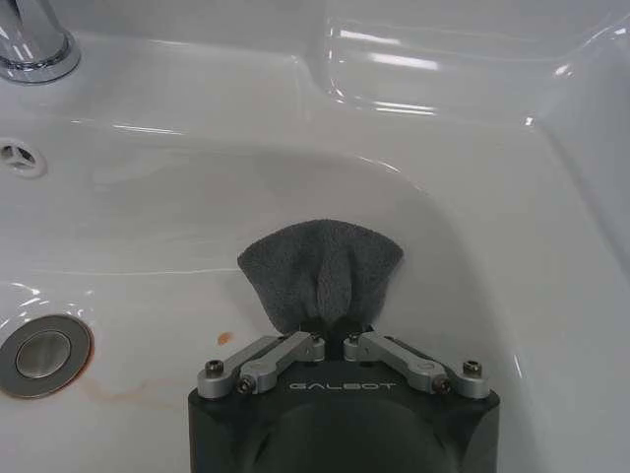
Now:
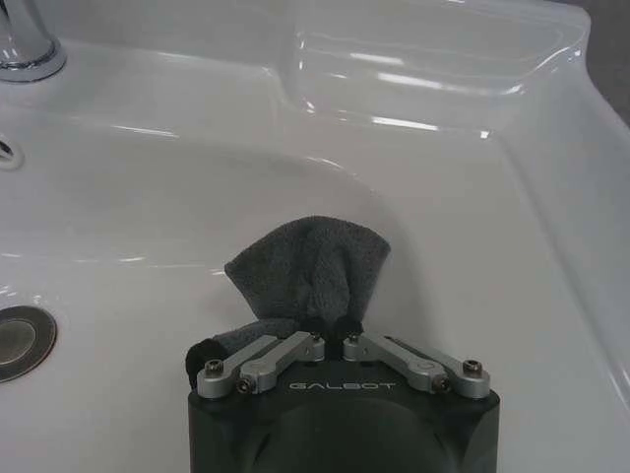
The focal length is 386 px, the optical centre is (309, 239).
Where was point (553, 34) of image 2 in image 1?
[600, 10]
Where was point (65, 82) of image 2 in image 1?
[82, 81]
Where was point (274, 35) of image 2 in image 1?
[301, 22]
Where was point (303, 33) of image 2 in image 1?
[333, 19]
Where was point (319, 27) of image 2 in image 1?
[350, 11]
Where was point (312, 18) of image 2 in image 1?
[343, 2]
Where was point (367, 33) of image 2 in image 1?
[401, 16]
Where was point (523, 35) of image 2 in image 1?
[566, 13]
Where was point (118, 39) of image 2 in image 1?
[133, 31]
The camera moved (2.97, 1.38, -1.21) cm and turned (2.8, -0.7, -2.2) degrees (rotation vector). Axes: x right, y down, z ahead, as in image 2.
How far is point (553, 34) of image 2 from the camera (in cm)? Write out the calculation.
In image 1: (600, 10)
Lens distortion: small
Corrected for the turn = (600, 10) rotated by (-2.8, 0.7, 2.2) degrees = (608, 44)
Shift in x = 608 − 553 = 55 px
Pixels from centre = 608 − 309 = 299 px
Depth = (focal length × move right − pixels from centre × move ahead) ÷ shift = (386 × 2.97 − 299 × (-1.21)) ÷ 55 = (1146.42 − (-361.79)) ÷ 55 = 1508.21 ÷ 55 = 27.4 cm
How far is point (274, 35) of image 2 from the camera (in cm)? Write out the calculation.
In image 1: (301, 22)
Lens distortion: small
Corrected for the turn = (301, 22) rotated by (-2.8, 0.7, 2.2) degrees = (314, 46)
Shift in x = 314 − 274 = 40 px
Pixels from centre = 314 − 309 = 5 px
Depth = (focal length × move right − pixels from centre × move ahead) ÷ shift = (386 × 2.97 − 5 × (-1.21)) ÷ 40 = (1146.42 − (-6.05)) ÷ 40 = 1152.47 ÷ 40 = 28.8 cm
